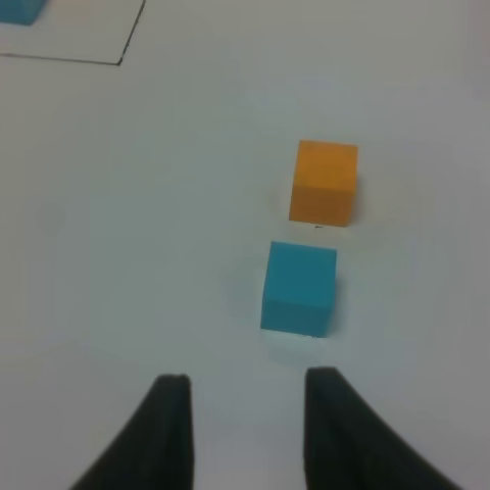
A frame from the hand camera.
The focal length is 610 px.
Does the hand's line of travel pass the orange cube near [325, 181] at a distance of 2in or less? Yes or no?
No.
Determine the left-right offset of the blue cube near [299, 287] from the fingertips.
Right: 1.7in.
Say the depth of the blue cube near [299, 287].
14.1in.
